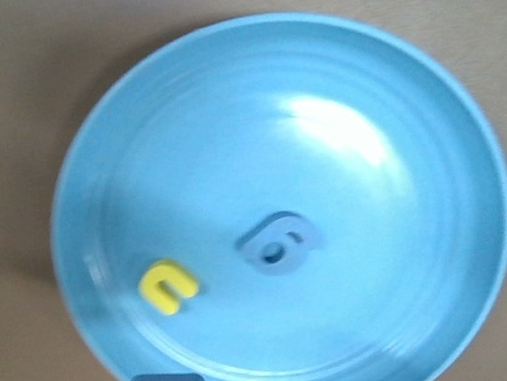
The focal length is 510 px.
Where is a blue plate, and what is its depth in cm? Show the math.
Location: (281, 224)
Edge pixels: (80, 132), (488, 307)
Size in the image = √((488 - 80)² + (307 - 132)²) = 444 px
Actual size ≈ 19.2 cm
Distance from the camera = focal length × actual size / size in the image = 510 × 19.2 / 444 = 22.1 cm
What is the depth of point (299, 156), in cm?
22.3
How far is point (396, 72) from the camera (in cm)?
19.9
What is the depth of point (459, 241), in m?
0.225
